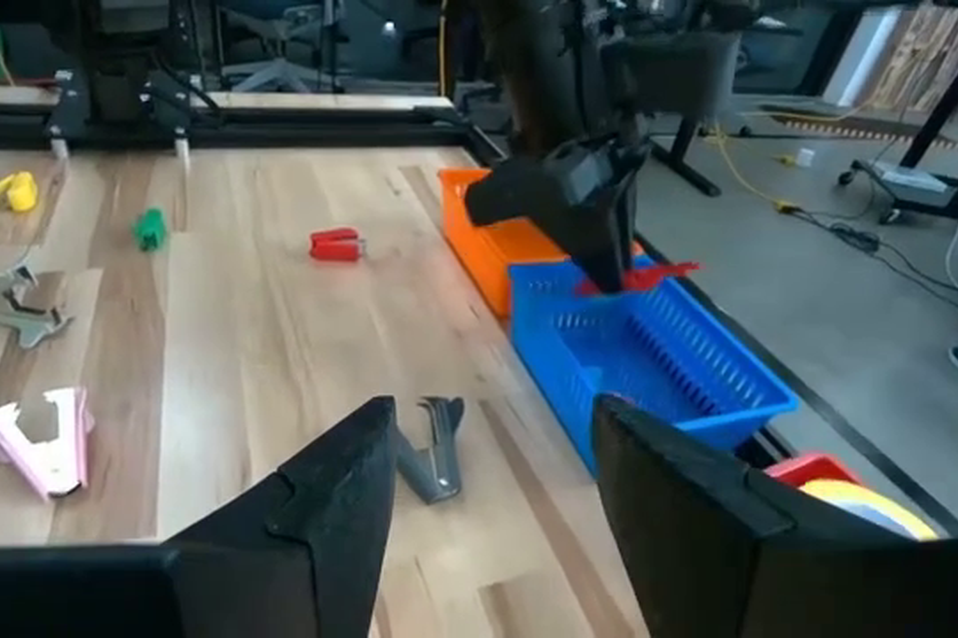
Distance from the jaw tips to the blue basket located at (639, 346) along the approach axis? About 281 millimetres.
how much left or right till im lined up with the blue basket located at (639, 346) Right by 125 millimetres.
